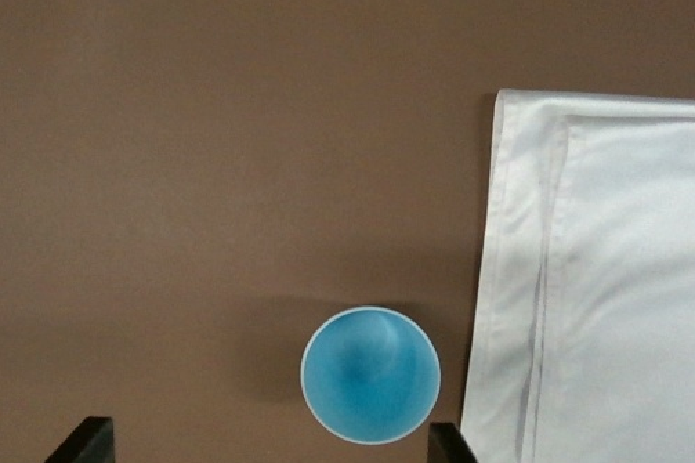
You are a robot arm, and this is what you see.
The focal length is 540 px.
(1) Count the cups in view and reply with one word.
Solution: One
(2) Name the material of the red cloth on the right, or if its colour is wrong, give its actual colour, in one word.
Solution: White
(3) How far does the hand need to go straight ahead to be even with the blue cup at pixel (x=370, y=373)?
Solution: About 20.9 cm along the axis.
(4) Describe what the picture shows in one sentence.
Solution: A round blue cup sits on a brown surface beside a folded white cloth, with two dark gripper tips at the bottom edge.
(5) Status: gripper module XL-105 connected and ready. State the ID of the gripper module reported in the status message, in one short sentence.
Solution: The gripper module's ID is XL-105.
